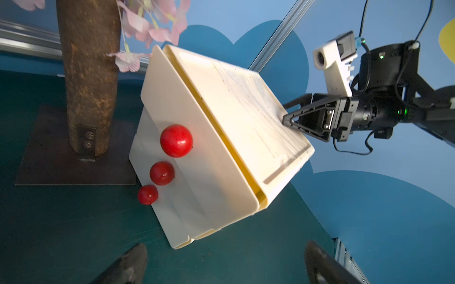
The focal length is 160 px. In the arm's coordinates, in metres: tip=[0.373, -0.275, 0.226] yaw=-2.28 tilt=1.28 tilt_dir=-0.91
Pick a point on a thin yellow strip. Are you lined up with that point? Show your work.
Thin yellow strip: at (216, 127)
Going straight down, the gripper lands at: (139, 282)
Offset right in the image ~ -0.008 m (measured in the arm's xy plane; from this camera angle, the point appears right of the landing spot)
Offset up in the image ~ 0.096 m
Image right, in the arm's axes = (cos(yaw), sin(yaw)) = (cos(-2.28), sin(-2.28)) = (-0.651, -0.759)
Image up, in the arm's axes = (-sin(yaw), cos(yaw)) = (0.759, -0.651)
Move = offset right * image right + offset up * image up = -0.008 * (-0.651, -0.759) + 0.096 * (0.759, -0.651) = (0.078, -0.056) m
New position = tip + move = (0.373, -0.275) + (0.078, -0.056) = (0.451, -0.331) m
Length of the move = sqrt(0.078**2 + (-0.056)**2) = 0.096 m
Lined up (within 0.02 m)? 0.096 >= 0.02, so no
